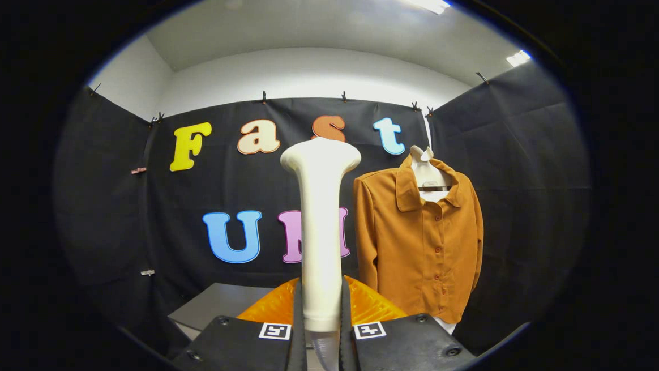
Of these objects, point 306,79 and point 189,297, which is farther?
point 306,79

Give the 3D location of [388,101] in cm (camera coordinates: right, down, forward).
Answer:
(43.7, -72.1, 120.4)

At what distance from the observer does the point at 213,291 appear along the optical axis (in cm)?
43.0

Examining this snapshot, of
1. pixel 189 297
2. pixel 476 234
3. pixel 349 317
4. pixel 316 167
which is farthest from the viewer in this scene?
pixel 189 297

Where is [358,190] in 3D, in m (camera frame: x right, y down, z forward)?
(0.075, 0.014, 0.470)

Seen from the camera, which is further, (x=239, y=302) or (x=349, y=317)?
(x=239, y=302)

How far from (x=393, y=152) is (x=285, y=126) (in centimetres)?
66.3

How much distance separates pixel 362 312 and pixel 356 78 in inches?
60.83

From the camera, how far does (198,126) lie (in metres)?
0.867

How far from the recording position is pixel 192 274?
28.53 inches

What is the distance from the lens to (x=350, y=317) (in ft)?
0.236

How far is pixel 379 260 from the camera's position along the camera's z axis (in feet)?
1.331

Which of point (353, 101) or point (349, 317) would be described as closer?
point (349, 317)

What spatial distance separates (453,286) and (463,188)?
13.93 inches

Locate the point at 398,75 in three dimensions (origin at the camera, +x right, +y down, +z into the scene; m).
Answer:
(0.632, -1.164, 1.323)

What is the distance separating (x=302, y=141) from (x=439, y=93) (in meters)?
1.547

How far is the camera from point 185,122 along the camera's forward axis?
847mm

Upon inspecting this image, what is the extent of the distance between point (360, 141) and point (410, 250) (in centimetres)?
80.0

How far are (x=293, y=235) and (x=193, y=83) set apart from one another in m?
1.539

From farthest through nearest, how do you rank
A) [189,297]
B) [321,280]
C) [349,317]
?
1. [189,297]
2. [321,280]
3. [349,317]

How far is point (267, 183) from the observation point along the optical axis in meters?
0.922

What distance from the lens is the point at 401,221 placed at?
0.436 m

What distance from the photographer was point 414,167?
0.497 metres
